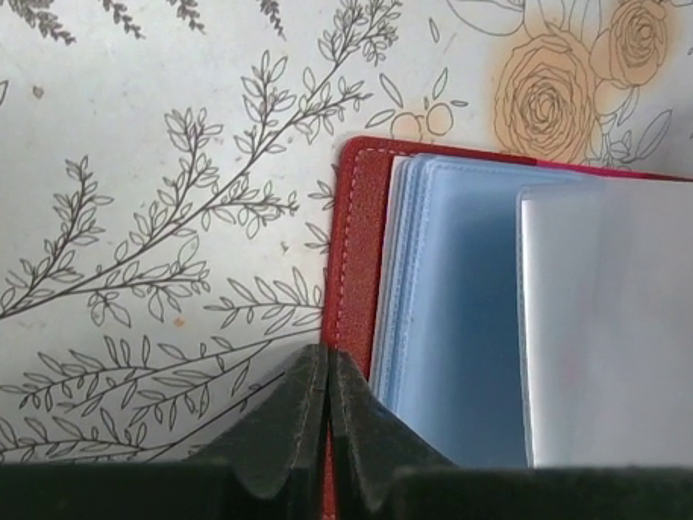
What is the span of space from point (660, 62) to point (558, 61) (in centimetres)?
4.5

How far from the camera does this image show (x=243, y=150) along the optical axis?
13.3cm

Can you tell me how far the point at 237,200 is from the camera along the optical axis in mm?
134

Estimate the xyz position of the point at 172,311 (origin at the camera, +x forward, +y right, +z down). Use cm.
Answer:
(13.2, -3.9, 1.2)

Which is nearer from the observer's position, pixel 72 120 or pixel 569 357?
pixel 72 120

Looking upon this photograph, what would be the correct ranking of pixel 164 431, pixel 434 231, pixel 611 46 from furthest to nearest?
pixel 611 46 > pixel 434 231 > pixel 164 431

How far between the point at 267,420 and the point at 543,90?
126 mm

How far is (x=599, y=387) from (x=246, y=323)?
91 mm

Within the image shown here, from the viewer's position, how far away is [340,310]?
15.0 cm

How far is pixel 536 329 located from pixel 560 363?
0.039ft

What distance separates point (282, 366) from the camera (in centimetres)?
14.7

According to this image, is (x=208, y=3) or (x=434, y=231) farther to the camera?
(x=434, y=231)

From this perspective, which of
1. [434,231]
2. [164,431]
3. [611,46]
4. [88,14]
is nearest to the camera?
[88,14]

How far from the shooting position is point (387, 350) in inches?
6.17

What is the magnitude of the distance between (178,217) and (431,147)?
0.220 ft

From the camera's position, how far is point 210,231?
132 mm

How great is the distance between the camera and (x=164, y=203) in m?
0.13

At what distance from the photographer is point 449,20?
152 millimetres

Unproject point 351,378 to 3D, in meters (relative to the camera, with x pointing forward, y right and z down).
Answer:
(0.118, 0.001, 0.024)

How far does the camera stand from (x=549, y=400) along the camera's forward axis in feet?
0.51

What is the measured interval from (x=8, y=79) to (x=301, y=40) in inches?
2.37

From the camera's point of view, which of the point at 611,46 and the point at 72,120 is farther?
the point at 611,46

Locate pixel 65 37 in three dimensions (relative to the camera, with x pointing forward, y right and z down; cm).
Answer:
(11.3, -5.3, -4.2)
